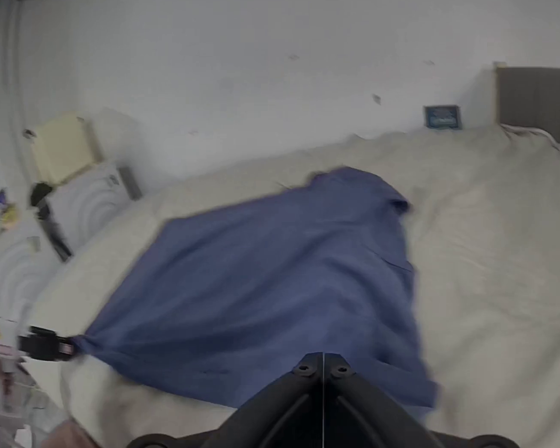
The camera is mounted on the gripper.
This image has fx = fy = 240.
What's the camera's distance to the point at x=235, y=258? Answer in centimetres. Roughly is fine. 43 centimetres
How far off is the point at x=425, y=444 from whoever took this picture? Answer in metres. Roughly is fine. 0.03 metres
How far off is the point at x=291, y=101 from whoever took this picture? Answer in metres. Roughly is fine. 1.09 metres
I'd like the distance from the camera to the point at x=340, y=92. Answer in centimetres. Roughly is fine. 101 centimetres
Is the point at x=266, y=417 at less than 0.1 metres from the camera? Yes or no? yes
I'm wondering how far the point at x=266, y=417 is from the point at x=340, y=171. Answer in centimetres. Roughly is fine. 54 centimetres
